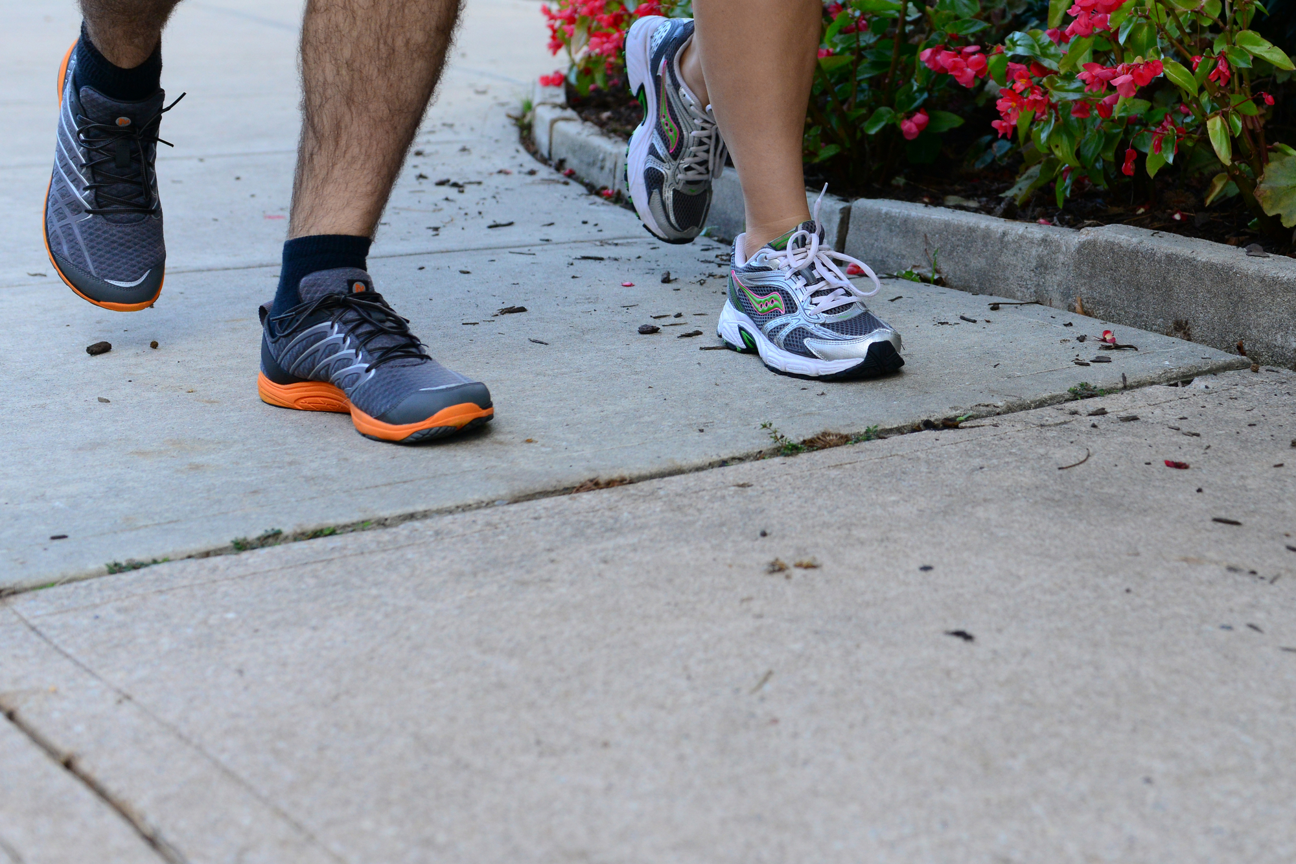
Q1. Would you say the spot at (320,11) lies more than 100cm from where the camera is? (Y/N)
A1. Y

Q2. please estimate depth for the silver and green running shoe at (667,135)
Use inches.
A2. Depth: 80.7in.

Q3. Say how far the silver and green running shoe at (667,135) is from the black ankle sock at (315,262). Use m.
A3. 0.557m or so.

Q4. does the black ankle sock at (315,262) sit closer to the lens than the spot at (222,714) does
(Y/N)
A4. N

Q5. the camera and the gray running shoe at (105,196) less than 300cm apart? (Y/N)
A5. Y

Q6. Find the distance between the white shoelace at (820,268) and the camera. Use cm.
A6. Its depth is about 176.6cm.

